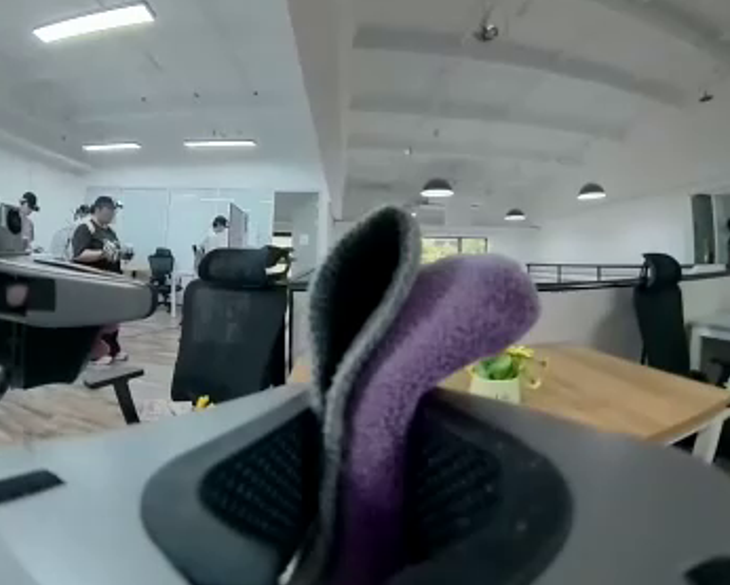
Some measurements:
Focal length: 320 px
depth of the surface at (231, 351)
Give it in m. 1.21
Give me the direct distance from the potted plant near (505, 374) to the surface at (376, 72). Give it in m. 4.09
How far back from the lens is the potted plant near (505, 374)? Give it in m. 0.78
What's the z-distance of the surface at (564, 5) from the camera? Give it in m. 2.01
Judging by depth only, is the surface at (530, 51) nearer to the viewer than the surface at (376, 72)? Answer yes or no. Yes.
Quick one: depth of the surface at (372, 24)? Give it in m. 2.64
